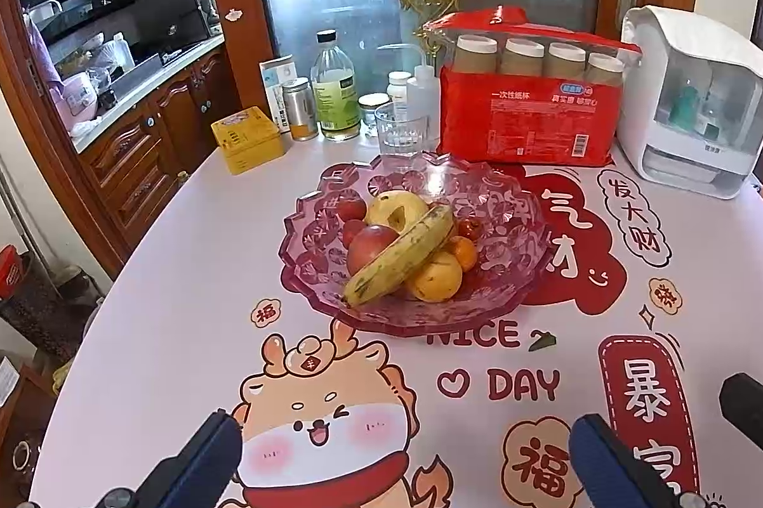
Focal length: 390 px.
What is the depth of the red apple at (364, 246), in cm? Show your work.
True size ≈ 5.3 cm
Endpoints: (346, 263), (386, 227)
Apparent size = √((386 - 346)² + (263 - 227)²) = 54 px
Distance from the camera = focal length × true size / apparent size = 390 × 5.3 / 54 = 38.3 cm
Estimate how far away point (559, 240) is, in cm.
46.2
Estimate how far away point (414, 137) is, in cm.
53.8
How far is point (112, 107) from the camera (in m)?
1.030
